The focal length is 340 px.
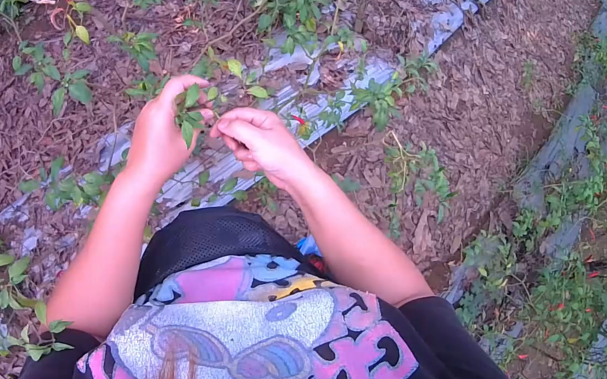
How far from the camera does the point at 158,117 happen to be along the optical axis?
32.3 centimetres

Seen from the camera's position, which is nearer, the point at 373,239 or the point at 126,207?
the point at 126,207

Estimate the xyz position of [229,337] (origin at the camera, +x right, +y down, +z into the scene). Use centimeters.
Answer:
(-5.4, 12.0, 24.9)

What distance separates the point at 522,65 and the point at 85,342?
2395mm

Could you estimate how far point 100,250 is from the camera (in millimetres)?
310

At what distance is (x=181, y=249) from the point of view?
1.328ft

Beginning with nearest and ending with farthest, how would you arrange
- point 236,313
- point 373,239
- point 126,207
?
point 236,313, point 126,207, point 373,239

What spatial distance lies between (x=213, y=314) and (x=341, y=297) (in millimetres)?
111

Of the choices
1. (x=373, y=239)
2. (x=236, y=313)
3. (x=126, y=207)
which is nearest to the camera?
(x=236, y=313)

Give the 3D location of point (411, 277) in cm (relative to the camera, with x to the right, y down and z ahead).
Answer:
(13.5, 10.5, 38.4)

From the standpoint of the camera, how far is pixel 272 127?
1.282 ft

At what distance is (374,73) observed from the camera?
4.794 ft

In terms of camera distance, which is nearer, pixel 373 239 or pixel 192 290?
pixel 192 290

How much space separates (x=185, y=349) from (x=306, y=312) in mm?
98

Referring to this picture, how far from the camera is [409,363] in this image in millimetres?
209

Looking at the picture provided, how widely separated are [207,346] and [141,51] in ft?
1.292

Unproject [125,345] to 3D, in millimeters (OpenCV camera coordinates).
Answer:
(-124, 120, 206)

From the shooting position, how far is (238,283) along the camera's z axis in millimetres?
342

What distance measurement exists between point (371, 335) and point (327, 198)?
0.181 metres

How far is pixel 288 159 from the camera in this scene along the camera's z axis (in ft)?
1.256

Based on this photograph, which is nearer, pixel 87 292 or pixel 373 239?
pixel 87 292

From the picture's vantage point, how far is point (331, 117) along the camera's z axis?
1.387m

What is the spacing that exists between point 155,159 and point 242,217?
159 millimetres
